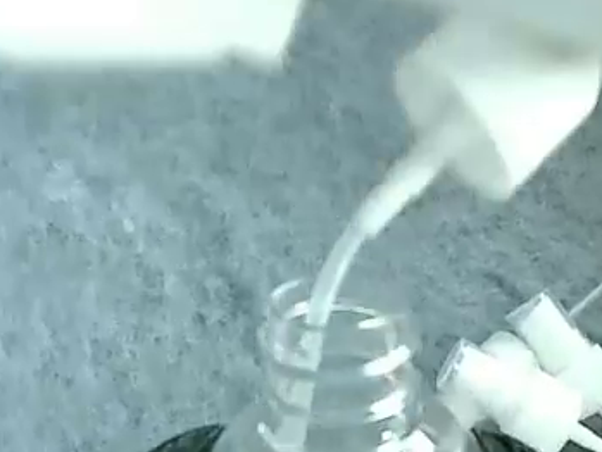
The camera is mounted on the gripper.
I want to know how far the point at (71, 430) is from the point at (545, 280). [cm] -> About 18.1 cm
camera to the point at (545, 280) distance pls
[cm] -> About 29.9 cm
How far is the point at (544, 295) from where the picture was taken in cm? -> About 25.6 cm
What distance separates the point at (316, 142) from the camera in cm? -> About 33.6 cm
Need depth of the point at (470, 240) from the camera. [cm] -> About 30.9 cm
Quick check: how far is the point at (470, 240) from the point at (544, 295) in cm? -> About 5.8 cm
Tell me the distance from the viewpoint to the point at (99, 368). [cm] -> About 25.7 cm
